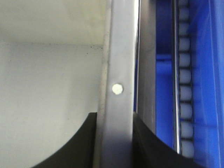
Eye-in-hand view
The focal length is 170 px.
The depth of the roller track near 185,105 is 36.6 cm.
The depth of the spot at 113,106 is 10.0 cm.
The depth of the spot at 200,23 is 32.3 cm.
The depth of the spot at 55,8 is 23.2 cm.
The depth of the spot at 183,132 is 34.9 cm.
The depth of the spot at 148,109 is 29.7 cm.
